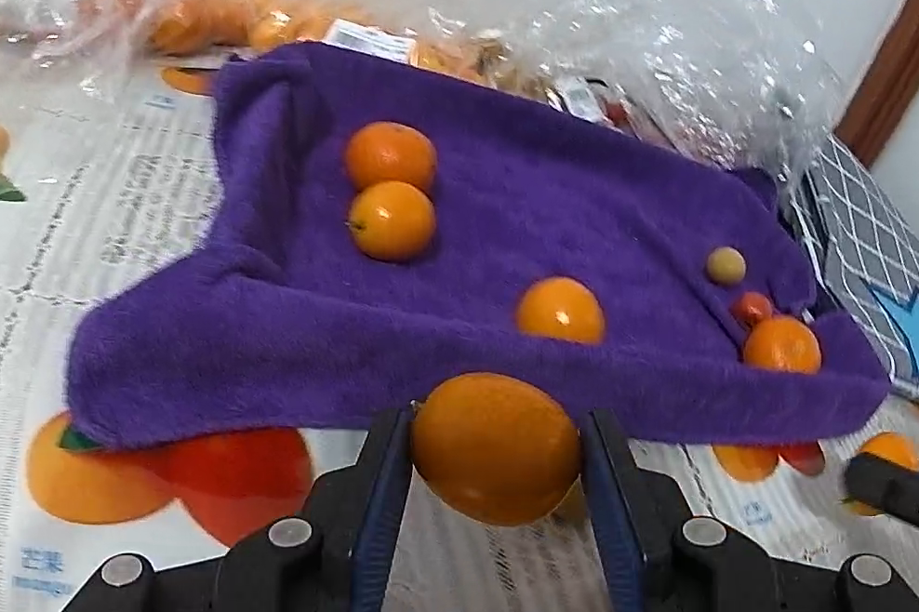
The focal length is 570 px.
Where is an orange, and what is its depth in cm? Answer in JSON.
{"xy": [496, 448], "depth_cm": 10.8}
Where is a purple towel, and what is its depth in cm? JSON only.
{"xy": [273, 327], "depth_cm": 14.4}
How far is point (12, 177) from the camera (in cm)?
17.4
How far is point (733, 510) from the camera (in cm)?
20.2
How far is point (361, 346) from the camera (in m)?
0.155
